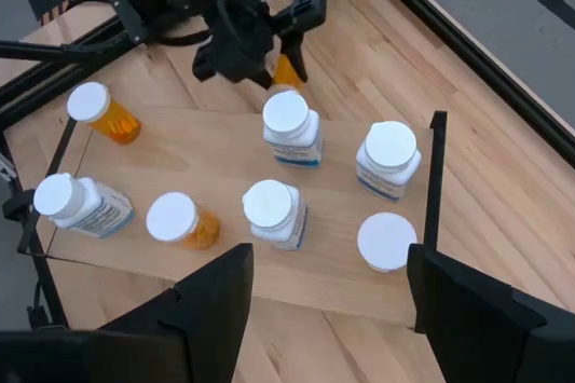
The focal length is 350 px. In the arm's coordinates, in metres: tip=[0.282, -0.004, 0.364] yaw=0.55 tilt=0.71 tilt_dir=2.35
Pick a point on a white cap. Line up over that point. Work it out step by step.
White cap: pixel (386, 235)
Where the gripper would land: (360, 295)
Offset right in the image ≈ 0.024 m
Offset up in the image ≈ 0.041 m
Image right, in the arm's axes = (cos(yaw), sin(yaw)) = (cos(0.55), sin(0.55)) = (0.853, 0.523)
Image up, in the arm's axes = (-sin(yaw), cos(yaw)) = (-0.523, 0.853)
Move = offset right * image right + offset up * image up = 0.024 * (0.853, 0.523) + 0.041 * (-0.523, 0.853) = (-0.001, 0.048) m
New position = tip + move = (0.282, -0.004) + (-0.001, 0.048) = (0.281, 0.044) m
Length of the move = sqrt((-0.001)^2 + 0.048^2) = 0.048 m
Lined up to begin with (within 0.02 m)? 0.048 >= 0.02, so no
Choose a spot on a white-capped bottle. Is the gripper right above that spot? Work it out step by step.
White-capped bottle: pixel (86, 208)
Where the gripper would land: (360, 295)
Offset right in the image ≈ -0.248 m
Offset up in the image ≈ 0.076 m
Image right, in the arm's axes = (cos(yaw), sin(yaw)) = (cos(0.55), sin(0.55)) = (0.853, 0.523)
Image up, in the arm's axes = (-sin(yaw), cos(yaw)) = (-0.523, 0.853)
Move = offset right * image right + offset up * image up = -0.248 * (0.853, 0.523) + 0.076 * (-0.523, 0.853) = (-0.251, -0.065) m
New position = tip + move = (0.282, -0.004) + (-0.251, -0.065) = (0.031, -0.069) m
Length of the move = sqrt((-0.251)^2 + (-0.065)^2) = 0.259 m
Lined up (within 0.02 m)? 0.259 >= 0.02, so no
